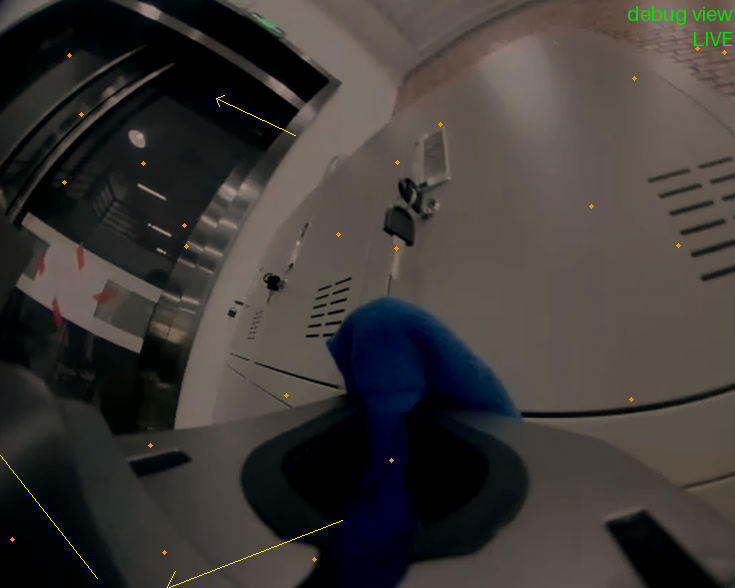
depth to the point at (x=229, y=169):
870 millimeters.
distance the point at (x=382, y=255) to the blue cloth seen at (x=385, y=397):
122 millimeters.
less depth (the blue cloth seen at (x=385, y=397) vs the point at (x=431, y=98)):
The blue cloth seen at (x=385, y=397).
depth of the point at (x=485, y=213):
120 millimeters.
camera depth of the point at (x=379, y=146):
314 millimeters.
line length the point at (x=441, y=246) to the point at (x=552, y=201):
74 millimeters.
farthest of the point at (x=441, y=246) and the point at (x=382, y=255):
The point at (x=382, y=255).
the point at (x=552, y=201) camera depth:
88 millimeters.
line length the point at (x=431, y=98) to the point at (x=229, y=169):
1018 millimeters.
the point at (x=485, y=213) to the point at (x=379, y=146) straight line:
279 millimeters.
